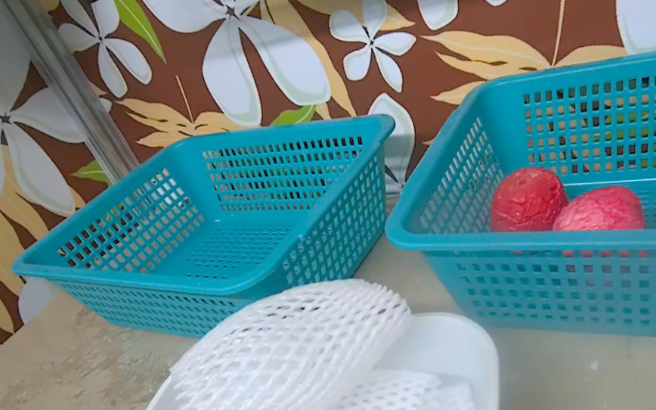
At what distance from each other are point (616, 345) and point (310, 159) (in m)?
0.391

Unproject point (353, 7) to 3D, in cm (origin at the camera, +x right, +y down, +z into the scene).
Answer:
(3.3, -18.8, 58.1)

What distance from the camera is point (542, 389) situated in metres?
0.320

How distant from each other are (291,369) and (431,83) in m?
0.391

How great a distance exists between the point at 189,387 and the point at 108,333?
1.255 feet

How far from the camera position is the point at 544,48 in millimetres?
499

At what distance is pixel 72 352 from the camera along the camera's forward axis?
606 millimetres

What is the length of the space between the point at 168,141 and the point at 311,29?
326 millimetres

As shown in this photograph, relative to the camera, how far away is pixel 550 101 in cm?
48.6

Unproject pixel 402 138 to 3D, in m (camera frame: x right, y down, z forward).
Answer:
(0.094, -0.071, 0.633)

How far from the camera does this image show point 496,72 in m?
0.534

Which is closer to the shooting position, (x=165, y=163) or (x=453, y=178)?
(x=453, y=178)

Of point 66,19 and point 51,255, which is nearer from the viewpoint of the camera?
point 51,255

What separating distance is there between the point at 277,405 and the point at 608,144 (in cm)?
39.0

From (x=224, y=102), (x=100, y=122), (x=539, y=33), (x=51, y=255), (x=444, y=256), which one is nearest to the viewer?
(x=444, y=256)

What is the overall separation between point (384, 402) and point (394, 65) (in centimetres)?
39.3

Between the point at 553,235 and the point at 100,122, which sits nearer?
the point at 553,235

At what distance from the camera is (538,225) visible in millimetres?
406

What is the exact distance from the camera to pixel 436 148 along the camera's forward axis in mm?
435

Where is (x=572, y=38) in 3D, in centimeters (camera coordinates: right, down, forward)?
(23.3, -14.4, 48.2)

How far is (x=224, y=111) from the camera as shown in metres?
0.753

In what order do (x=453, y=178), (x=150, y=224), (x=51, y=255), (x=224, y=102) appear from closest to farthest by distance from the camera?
(x=453, y=178), (x=51, y=255), (x=150, y=224), (x=224, y=102)

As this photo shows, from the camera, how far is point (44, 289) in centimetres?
80.2
